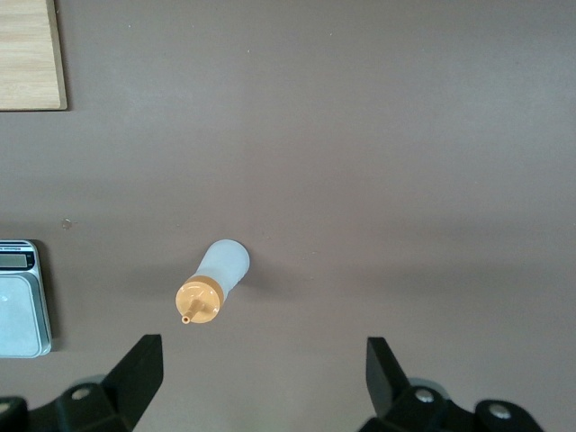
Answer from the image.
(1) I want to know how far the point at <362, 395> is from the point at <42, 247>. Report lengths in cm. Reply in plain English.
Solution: The 3D distance between the point at <362, 395> and the point at <42, 247> comes to 59.3 cm.
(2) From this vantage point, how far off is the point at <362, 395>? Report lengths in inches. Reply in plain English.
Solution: The point at <362, 395> sits 23.5 in from the camera.
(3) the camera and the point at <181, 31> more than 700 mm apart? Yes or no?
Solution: No
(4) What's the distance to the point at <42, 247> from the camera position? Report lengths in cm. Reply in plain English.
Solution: Looking through the camera, the point at <42, 247> is about 57.2 cm away.
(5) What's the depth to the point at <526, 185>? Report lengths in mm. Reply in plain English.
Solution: The camera is separated from the point at <526, 185> by 510 mm.
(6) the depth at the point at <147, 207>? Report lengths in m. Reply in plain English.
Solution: The distance between the lens and the point at <147, 207> is 0.548 m.
